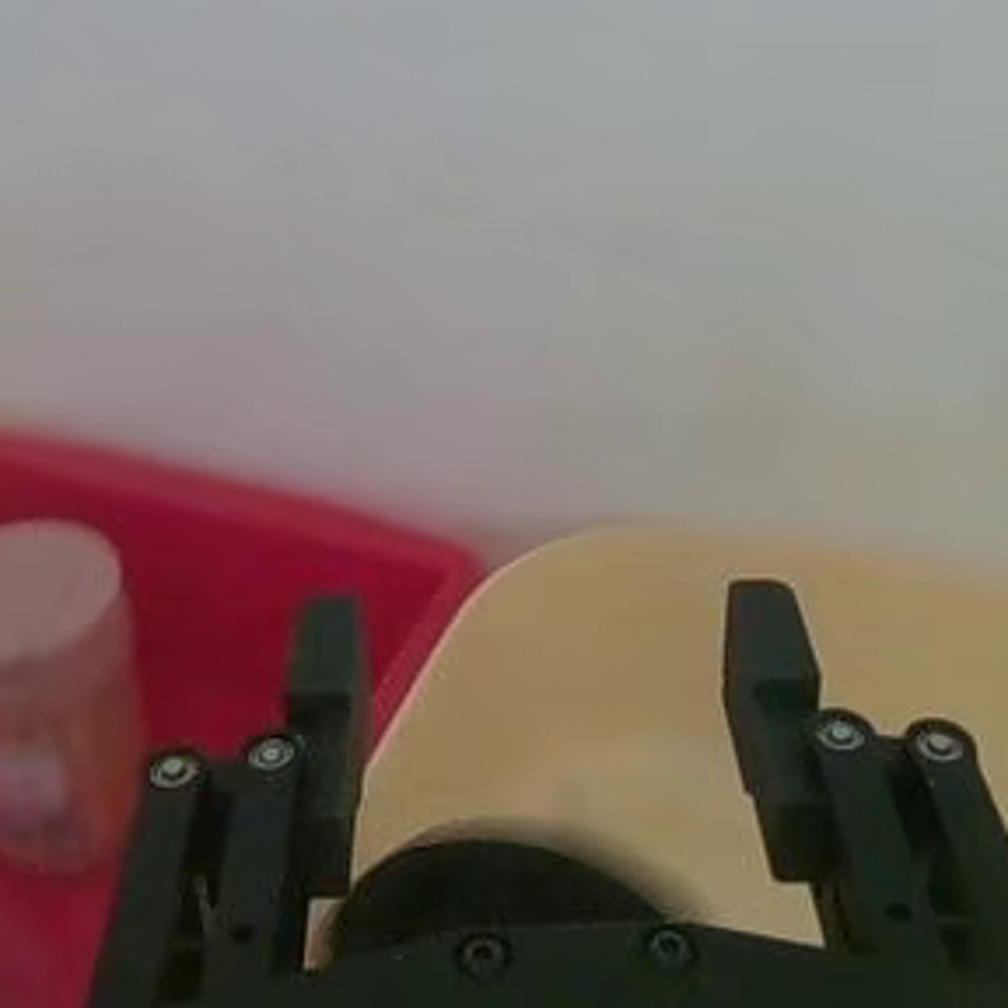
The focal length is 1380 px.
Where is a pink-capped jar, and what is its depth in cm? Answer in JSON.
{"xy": [22, 607], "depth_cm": 32.4}
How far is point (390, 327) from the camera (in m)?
0.37
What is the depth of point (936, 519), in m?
0.34
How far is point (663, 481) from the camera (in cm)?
36.4
